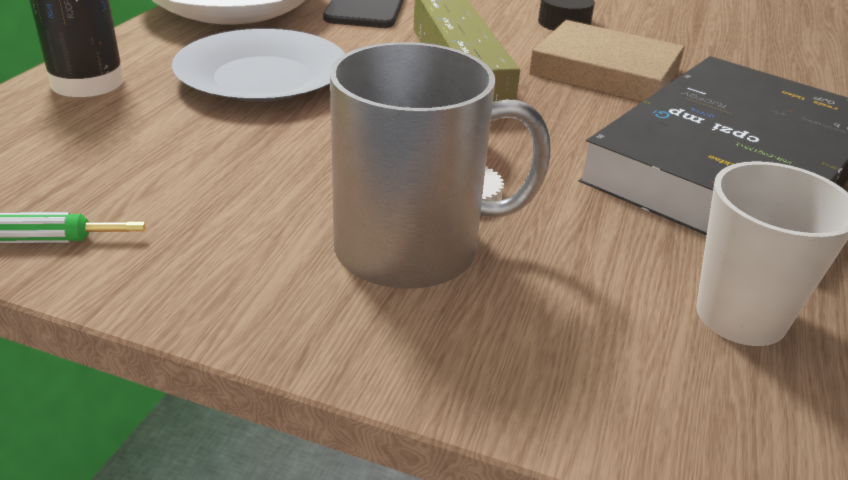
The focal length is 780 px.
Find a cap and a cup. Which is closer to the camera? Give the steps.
Cap: pixel (565, 12), depth: about 76.5 cm
Cup: pixel (765, 257), depth: about 37.6 cm
Depths: 37.6 < 76.5
Answer: cup
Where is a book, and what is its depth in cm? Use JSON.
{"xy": [714, 135], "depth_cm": 54.0}
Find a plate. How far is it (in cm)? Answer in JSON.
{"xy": [257, 64], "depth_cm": 66.8}
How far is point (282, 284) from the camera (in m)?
0.438
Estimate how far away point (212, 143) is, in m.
0.562
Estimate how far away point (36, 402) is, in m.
1.188
